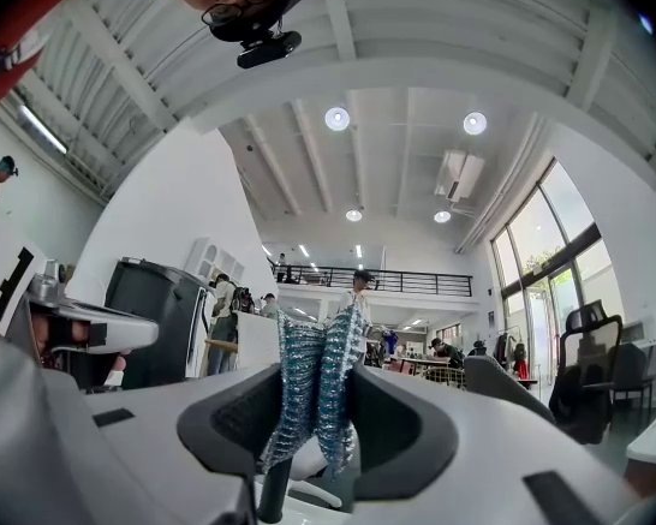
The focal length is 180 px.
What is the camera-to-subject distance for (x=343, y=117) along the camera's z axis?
125.19 inches

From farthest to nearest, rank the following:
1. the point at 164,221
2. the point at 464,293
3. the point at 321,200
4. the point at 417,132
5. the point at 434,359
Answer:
the point at 321,200 → the point at 464,293 → the point at 417,132 → the point at 434,359 → the point at 164,221

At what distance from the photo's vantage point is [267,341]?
2.681 ft

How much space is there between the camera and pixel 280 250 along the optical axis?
7.431m

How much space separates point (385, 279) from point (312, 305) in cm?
269.0

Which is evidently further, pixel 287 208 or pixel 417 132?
pixel 287 208

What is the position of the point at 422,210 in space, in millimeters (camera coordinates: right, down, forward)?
(3195, -1794, 5745)

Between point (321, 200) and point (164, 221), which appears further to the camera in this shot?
point (321, 200)

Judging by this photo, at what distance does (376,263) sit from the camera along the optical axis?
20.852 ft

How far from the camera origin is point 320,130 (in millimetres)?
4543

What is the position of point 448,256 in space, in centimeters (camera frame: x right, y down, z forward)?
(404.3, -26.0, 548.4)

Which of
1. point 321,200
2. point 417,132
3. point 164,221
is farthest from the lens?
point 321,200

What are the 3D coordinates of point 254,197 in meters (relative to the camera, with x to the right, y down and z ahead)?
(-2.754, -2.478, 6.408)

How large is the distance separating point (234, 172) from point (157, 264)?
2.947 meters

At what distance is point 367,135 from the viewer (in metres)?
4.242

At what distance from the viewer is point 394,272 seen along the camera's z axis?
18.450 feet

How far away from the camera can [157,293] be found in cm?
79.1

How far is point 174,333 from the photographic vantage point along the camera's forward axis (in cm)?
83.9

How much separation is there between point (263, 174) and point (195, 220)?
4460 mm

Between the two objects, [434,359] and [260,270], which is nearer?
[434,359]

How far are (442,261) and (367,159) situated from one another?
3.993 meters

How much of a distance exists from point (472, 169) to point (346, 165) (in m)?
3.516

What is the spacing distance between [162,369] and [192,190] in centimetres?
238.5
